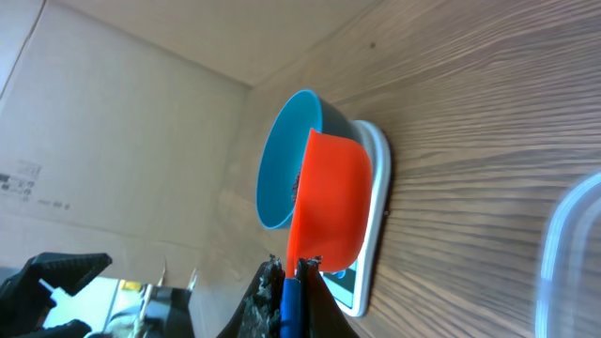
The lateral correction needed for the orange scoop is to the right.
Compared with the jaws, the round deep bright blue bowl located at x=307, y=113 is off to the right.
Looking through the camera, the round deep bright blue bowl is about sixteen inches away.
